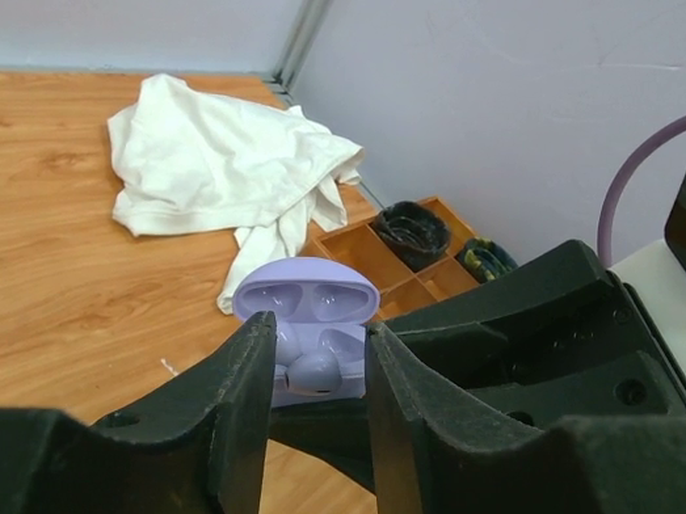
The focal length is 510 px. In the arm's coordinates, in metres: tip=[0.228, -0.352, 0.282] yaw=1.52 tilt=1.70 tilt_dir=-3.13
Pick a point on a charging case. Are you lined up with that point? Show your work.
Charging case: pixel (316, 295)
Spot straight below the gripper: (304, 349)
Error right in the image ≈ -0.001 m
Error up in the image ≈ 0.016 m
Image right, in the arm's axes = (cos(yaw), sin(yaw)) = (cos(1.52), sin(1.52)) = (0.051, 0.999)
Image up, in the arm's axes = (-sin(yaw), cos(yaw)) = (-0.999, 0.051)
Move = error right × image right + error up × image up = -0.001 × (0.051, 0.999) + 0.016 × (-0.999, 0.051) = (-0.016, 0.000) m
New position = tip + move = (0.228, -0.352) + (-0.016, 0.000) = (0.212, -0.352) m
Length of the move = √((-0.016)² + 0.000²) = 0.016 m
Lined up (within 0.02 m)? 0.016 < 0.02, so yes
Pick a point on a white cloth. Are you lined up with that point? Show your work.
White cloth: pixel (205, 163)
Spot straight below the gripper: (304, 349)
Error right in the image ≈ -0.047 m
Error up in the image ≈ 0.392 m
Image right, in the arm's axes = (cos(yaw), sin(yaw)) = (cos(1.52), sin(1.52)) = (0.051, 0.999)
Image up, in the arm's axes = (-sin(yaw), cos(yaw)) = (-0.999, 0.051)
Move = error right × image right + error up × image up = -0.047 × (0.051, 0.999) + 0.392 × (-0.999, 0.051) = (-0.394, -0.027) m
New position = tip + move = (0.228, -0.352) + (-0.394, -0.027) = (-0.166, -0.379) m
Length of the move = √((-0.394)² + (-0.027)²) = 0.395 m
Lined up (within 0.02 m)? 0.395 ≥ 0.02, so no
